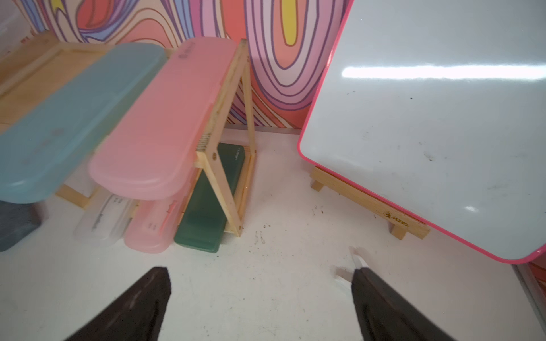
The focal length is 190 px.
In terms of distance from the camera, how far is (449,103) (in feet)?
0.812

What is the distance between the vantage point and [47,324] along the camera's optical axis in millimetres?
285

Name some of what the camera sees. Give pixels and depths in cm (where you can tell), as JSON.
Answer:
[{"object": "wooden easel", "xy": [368, 201], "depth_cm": 31.6}, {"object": "grey pouch", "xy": [14, 225]}]

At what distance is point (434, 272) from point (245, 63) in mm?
423

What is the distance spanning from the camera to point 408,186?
0.978 feet

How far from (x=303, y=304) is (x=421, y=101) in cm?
32.1

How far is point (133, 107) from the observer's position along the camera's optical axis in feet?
0.604

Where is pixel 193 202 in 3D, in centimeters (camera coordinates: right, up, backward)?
(-12.2, -5.2, -33.2)

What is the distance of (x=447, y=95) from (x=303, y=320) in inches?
13.74

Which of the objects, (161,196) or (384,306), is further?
(161,196)

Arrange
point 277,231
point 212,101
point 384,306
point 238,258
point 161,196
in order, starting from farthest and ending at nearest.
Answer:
point 277,231 → point 238,258 → point 212,101 → point 161,196 → point 384,306

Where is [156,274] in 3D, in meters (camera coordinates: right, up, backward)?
(-0.048, -0.044, -0.086)

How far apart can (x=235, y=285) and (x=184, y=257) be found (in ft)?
0.329

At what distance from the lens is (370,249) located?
33.2cm

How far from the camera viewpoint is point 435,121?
10.23 inches

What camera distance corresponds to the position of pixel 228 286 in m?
0.307

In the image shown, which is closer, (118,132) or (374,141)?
(118,132)

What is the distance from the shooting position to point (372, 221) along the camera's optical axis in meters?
0.357
